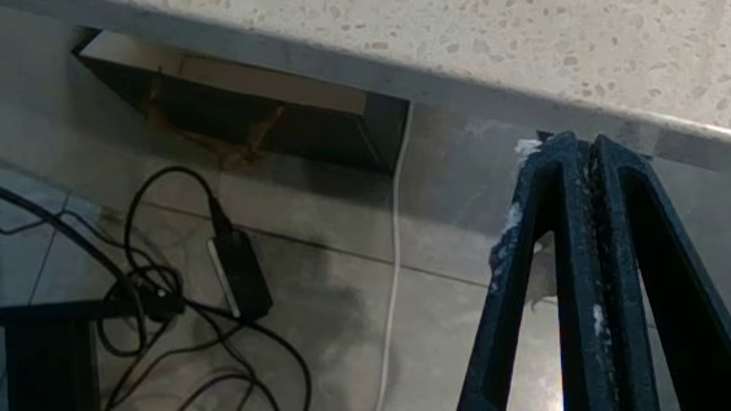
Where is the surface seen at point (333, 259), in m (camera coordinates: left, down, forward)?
(0.036, 0.071, 1.104)

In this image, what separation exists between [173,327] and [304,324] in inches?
6.55

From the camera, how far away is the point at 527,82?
25.7 cm

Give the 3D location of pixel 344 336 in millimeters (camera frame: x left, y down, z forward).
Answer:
(21, 168, 1082)

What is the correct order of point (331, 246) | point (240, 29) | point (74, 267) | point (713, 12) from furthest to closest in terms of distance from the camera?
1. point (74, 267)
2. point (331, 246)
3. point (240, 29)
4. point (713, 12)

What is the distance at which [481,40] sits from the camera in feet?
0.858

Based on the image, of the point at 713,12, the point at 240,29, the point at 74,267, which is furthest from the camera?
the point at 74,267

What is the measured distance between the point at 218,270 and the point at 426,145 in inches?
12.36

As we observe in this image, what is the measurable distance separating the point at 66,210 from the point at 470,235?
54.8 centimetres

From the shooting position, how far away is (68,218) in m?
1.200

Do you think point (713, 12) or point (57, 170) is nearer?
point (713, 12)

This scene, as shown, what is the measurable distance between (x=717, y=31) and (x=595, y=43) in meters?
0.039

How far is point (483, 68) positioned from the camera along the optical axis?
0.853 feet

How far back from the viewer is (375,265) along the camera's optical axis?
109.2 cm

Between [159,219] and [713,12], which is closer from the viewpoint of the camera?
[713,12]

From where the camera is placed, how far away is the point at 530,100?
10.19 inches

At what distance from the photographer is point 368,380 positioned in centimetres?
106.8

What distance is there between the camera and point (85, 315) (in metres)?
1.033

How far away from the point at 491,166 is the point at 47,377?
58.8 cm

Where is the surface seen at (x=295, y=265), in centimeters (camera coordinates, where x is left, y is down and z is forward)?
(8.4, 7.8, 111.1)

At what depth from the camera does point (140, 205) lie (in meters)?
1.161
